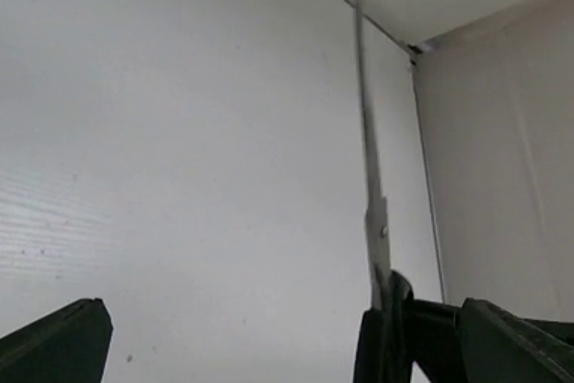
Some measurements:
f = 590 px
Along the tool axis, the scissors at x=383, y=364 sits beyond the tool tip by 10 mm.
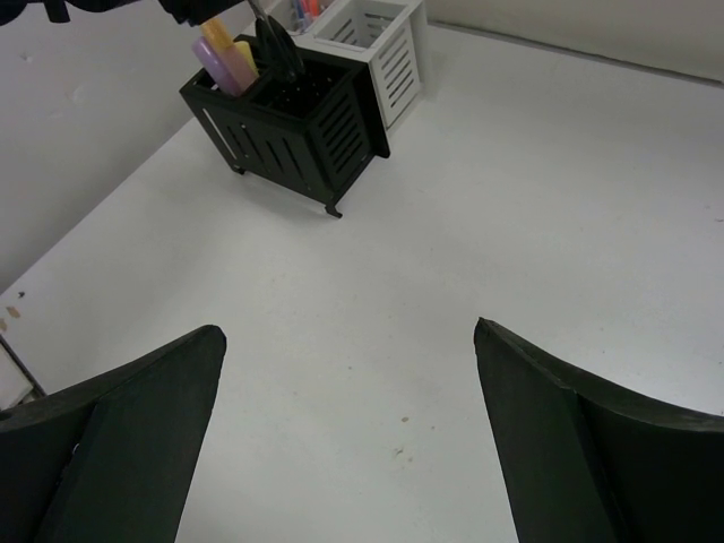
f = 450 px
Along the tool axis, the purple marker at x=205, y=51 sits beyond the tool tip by 408 mm.
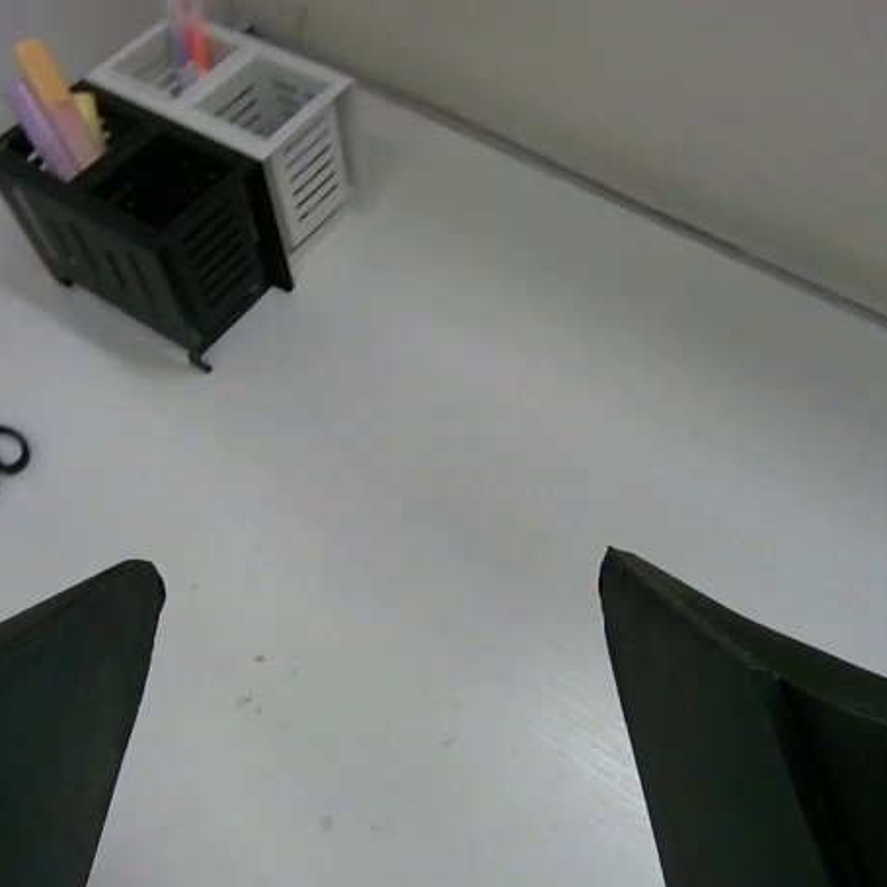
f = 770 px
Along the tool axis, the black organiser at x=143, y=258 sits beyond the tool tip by 357 mm.
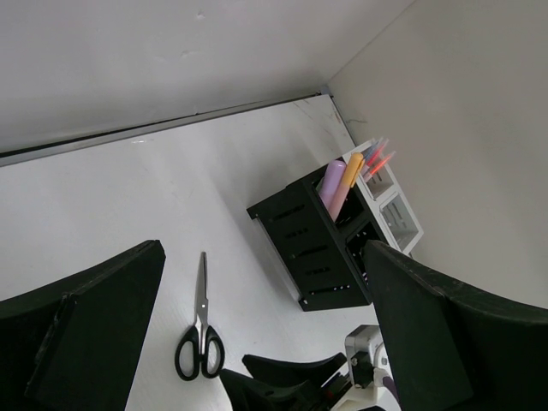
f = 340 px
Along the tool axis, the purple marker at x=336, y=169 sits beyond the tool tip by 233 mm.
